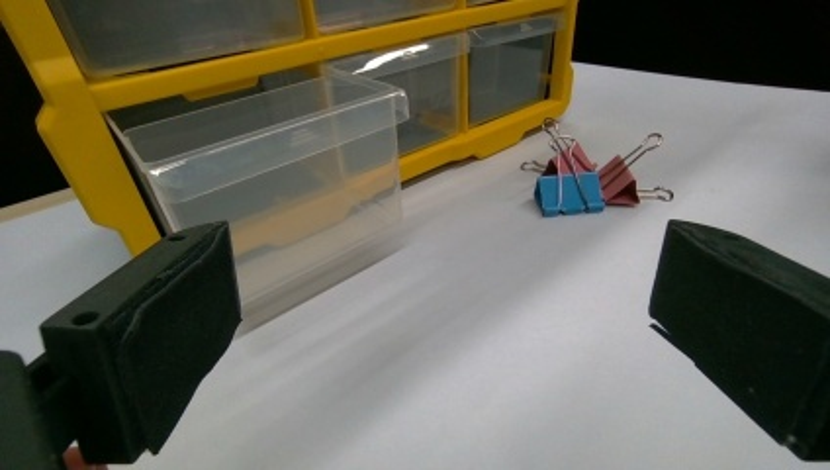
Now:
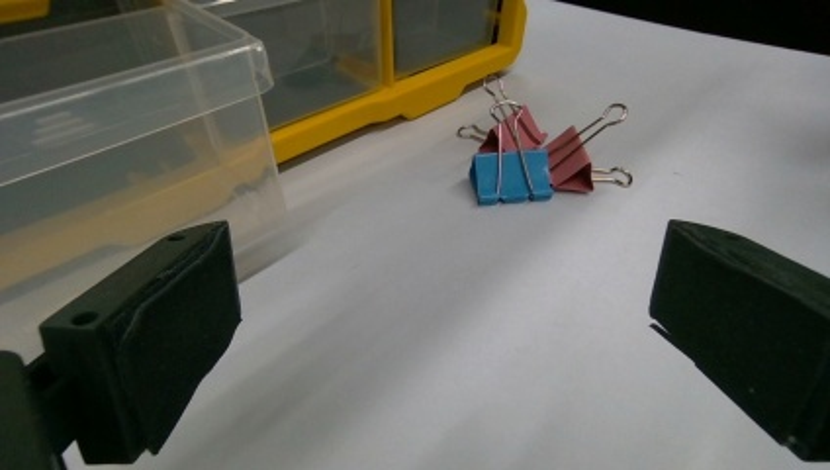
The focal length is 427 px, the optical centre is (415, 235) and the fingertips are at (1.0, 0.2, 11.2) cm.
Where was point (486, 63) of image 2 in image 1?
[540, 114]
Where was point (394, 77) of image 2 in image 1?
[468, 125]
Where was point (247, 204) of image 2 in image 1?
[368, 215]
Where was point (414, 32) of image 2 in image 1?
[480, 93]
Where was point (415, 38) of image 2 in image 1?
[481, 97]
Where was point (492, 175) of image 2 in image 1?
[553, 192]
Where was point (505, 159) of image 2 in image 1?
[563, 180]
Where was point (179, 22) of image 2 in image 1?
[330, 86]
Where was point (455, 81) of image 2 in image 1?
[516, 128]
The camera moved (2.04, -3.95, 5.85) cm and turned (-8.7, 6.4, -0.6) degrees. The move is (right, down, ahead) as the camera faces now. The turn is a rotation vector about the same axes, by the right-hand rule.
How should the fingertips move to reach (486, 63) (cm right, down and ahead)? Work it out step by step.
Same point in image 1: (540, 114)
Lens distortion: small
With the camera's turn undone = (540, 114) rotated by (8.7, -6.4, 0.6) degrees = (497, 46)
Disparity in y = 46 - 63 = -17 px
Pixels from centre = 46 - 235 = -189 px
Depth = (focal length * move down - pixels from centre * move ahead) / disparity = (427 * (-3.95) - (-189) * 5.85) / (-17) = (-1686.65 - (-1105.65)) / (-17) = -581 / (-17) = 34.2 cm
Right of the camera = (x - centre x) * depth / focal length = (486 - 415) * 34.2 / 427 = 5.7 cm
Down from the camera = (y - centre y) * depth / focal length = (63 - 235) * 34.2 / 427 = -13.8 cm
Offset = (right, down, depth) - fingertips = (5.7, -13.8, 34.2) - (1.0, 0.2, 11.2) = (4.7, -14.0, 23.0) cm
Between the fingers? no
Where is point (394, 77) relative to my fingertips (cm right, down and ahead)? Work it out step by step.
Same point in image 1: (468, 125)
Lens distortion: small
With the camera's turn undone = (468, 125) rotated by (8.7, -6.4, 0.6) degrees = (423, 54)
Disparity in x = 423 - 394 = 29 px
Pixels from centre = 423 - 415 = 8 px
Depth = (focal length * move right - pixels from centre * move ahead) / disparity = (427 * 2.04 - 8 * 5.85) / 29 = (871.08 - 46.8) / 29 = 824.28 / 29 = 28.4 cm
Right of the camera = (x - centre x) * depth / focal length = (394 - 415) * 28.4 / 427 = -1.4 cm
Down from the camera = (y - centre y) * depth / focal length = (77 - 235) * 28.4 / 427 = -10.5 cm
Offset = (right, down, depth) - fingertips = (-1.4, -10.5, 28.4) - (1.0, 0.2, 11.2) = (-2.4, -10.7, 17.2) cm
Between the fingers? no
